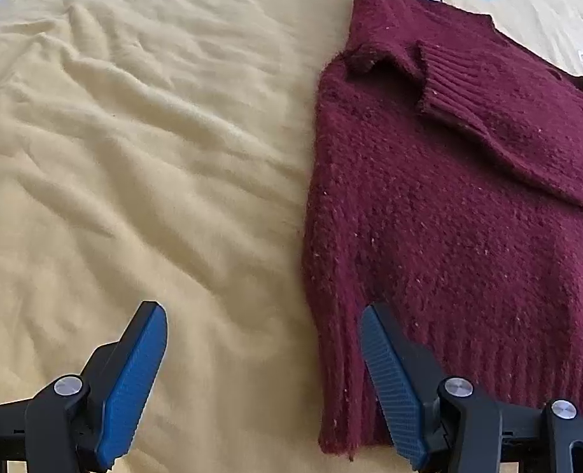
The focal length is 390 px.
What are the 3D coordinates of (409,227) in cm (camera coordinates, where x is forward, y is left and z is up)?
(23.9, -7.5, 0.5)

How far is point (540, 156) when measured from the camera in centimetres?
28.7

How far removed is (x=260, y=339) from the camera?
20.6cm

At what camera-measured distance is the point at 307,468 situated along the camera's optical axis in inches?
7.17

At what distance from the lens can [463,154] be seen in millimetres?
278

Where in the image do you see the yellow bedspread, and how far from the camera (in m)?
(106, 159), 0.237 m

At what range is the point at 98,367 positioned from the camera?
0.079m

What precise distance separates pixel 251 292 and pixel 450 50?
290 millimetres

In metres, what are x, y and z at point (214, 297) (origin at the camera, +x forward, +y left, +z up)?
(0.212, 0.042, -0.034)

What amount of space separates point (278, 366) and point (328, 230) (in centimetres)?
8.0

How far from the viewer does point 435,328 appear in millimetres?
218

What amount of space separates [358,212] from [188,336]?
12.2cm

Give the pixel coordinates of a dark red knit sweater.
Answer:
(501,216)

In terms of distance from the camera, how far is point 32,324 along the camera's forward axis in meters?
0.184

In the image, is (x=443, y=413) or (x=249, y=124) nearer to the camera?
(x=443, y=413)

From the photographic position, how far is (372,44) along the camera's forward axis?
28.5cm

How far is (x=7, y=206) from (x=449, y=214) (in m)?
0.300

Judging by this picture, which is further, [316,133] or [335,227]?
[316,133]

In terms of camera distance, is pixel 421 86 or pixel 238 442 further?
pixel 421 86
